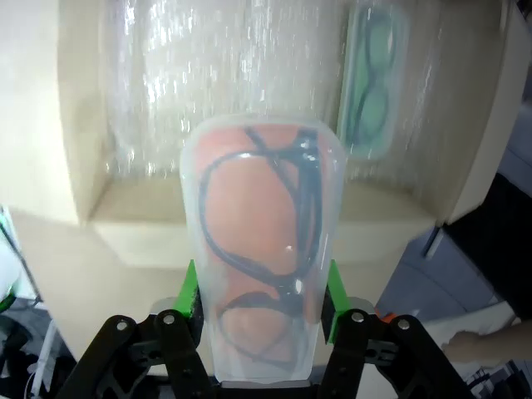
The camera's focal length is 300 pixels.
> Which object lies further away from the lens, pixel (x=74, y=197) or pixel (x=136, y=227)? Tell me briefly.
It's pixel (x=136, y=227).
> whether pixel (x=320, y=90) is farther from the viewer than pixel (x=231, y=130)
Yes
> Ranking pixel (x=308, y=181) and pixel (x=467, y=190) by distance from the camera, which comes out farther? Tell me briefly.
It's pixel (x=467, y=190).
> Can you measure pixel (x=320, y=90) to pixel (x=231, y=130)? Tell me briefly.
219 millimetres or so.
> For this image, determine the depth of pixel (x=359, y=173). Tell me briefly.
Looks like 333 millimetres.
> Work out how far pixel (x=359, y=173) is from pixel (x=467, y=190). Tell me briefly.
The distance is about 127 millimetres.
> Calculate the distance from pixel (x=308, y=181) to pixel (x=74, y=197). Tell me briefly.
Straight line: 188 millimetres.
